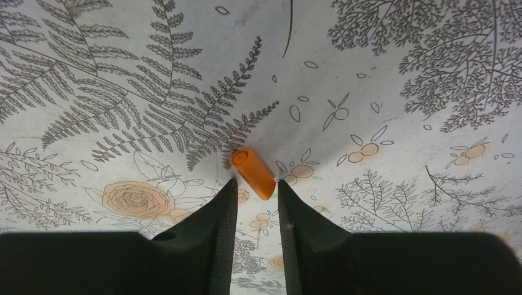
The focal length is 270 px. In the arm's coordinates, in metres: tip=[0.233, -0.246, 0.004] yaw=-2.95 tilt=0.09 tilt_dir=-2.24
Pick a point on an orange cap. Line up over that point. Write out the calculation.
Orange cap: pixel (258, 176)
Where the gripper would land: (258, 183)
Offset right in the picture: about -0.001 m
Offset up in the picture: about 0.012 m
Picture right, in the arm's axes = (cos(yaw), sin(yaw)) = (cos(-2.95), sin(-2.95)) = (-0.982, -0.190)
Picture up, in the arm's axes = (-sin(yaw), cos(yaw)) = (0.190, -0.982)
Move = offset right * picture right + offset up * picture up = -0.001 * (-0.982, -0.190) + 0.012 * (0.190, -0.982) = (0.003, -0.012) m
Target = tip + move = (0.233, -0.246) + (0.003, -0.012) = (0.236, -0.258) m
Distance to move = sqrt(0.003^2 + (-0.012)^2) = 0.012 m
Already lined up (within 0.02 m)? 0.012 < 0.02, so yes
